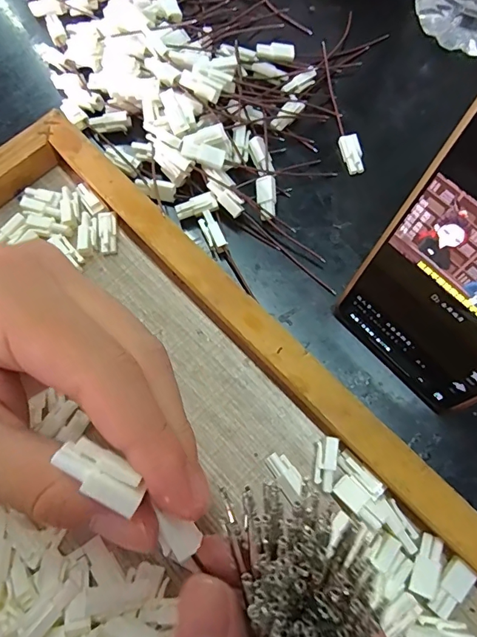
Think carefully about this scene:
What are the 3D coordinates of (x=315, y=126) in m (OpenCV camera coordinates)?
(0.051, -0.128, 0.284)

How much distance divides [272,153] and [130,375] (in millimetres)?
204

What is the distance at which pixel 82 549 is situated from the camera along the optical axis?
208 millimetres

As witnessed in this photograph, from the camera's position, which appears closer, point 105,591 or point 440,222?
point 440,222

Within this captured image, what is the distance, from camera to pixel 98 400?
0.114m

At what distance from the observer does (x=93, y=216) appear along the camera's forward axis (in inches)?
10.21

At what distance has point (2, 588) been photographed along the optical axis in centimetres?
19.0

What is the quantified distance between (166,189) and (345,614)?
0.227 meters

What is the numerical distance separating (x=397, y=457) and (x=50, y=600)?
161 mm

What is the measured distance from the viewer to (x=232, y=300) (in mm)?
227

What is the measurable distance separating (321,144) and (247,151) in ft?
0.169

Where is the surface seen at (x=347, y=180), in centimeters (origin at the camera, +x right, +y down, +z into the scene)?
(6.9, -8.7, 27.2)

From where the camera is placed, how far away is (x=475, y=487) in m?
0.216

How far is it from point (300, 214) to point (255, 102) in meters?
0.083

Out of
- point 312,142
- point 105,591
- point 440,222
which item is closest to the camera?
point 440,222

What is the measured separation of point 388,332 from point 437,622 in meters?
0.128

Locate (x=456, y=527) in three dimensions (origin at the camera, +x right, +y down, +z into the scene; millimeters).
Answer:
(94, 91, 190)

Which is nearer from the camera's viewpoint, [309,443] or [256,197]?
[309,443]

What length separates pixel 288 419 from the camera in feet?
0.739

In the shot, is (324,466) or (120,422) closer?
(120,422)

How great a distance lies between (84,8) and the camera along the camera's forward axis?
31.7 cm

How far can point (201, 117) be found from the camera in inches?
10.70

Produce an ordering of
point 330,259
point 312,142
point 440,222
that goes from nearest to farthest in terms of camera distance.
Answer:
point 440,222 → point 330,259 → point 312,142
